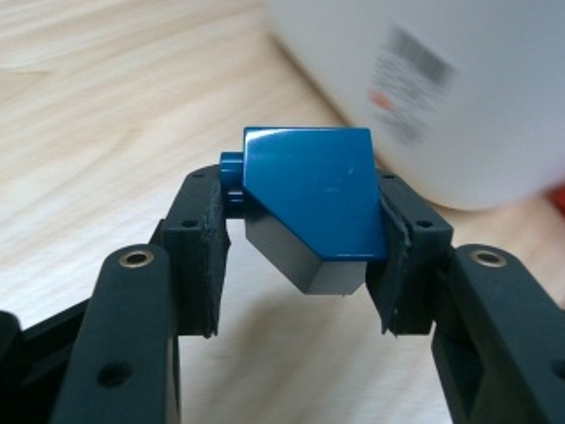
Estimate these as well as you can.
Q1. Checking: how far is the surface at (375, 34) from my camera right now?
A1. ~5.2 inches

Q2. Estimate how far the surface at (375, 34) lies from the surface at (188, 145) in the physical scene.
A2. ~3.5 inches

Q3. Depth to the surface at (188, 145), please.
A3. ~6.7 inches

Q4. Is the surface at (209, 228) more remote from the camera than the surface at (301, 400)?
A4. No

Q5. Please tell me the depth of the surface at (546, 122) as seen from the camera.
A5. ~4.3 inches

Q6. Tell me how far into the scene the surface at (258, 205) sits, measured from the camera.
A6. ~3.7 inches

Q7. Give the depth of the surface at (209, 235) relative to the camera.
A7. ~3.2 inches

